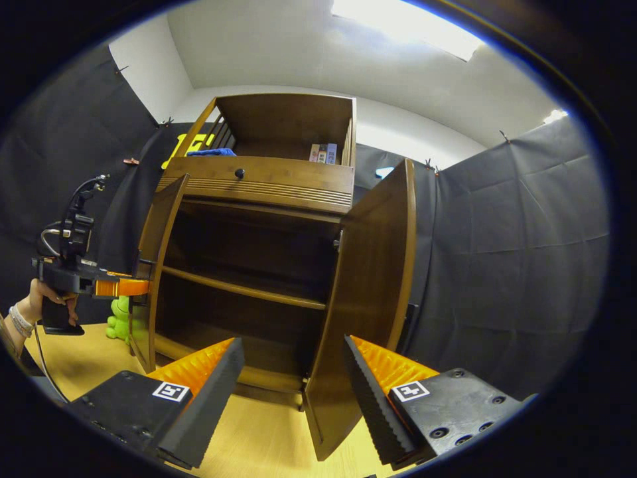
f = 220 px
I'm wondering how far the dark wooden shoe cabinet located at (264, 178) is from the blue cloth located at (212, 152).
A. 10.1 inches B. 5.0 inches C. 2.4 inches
A
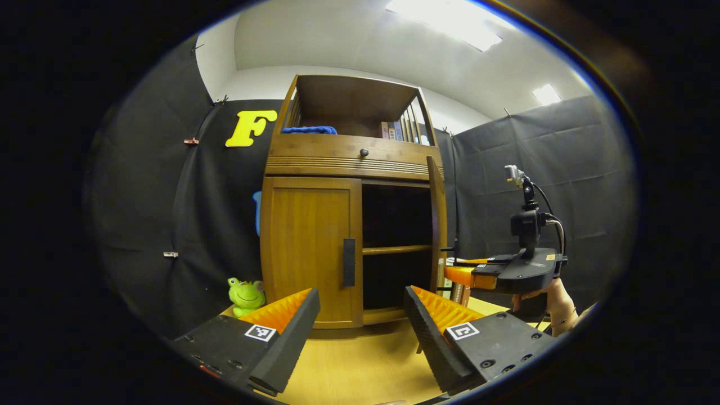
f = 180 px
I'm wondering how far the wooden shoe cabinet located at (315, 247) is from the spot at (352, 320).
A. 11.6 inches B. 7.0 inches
A
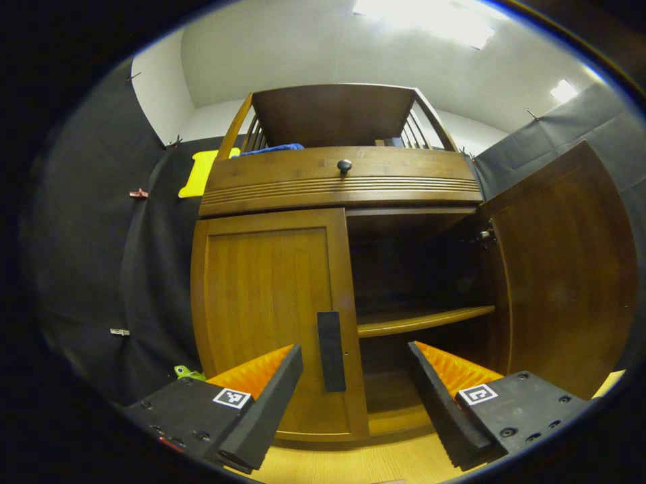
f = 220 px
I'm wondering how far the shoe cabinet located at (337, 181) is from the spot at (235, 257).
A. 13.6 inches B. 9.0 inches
B
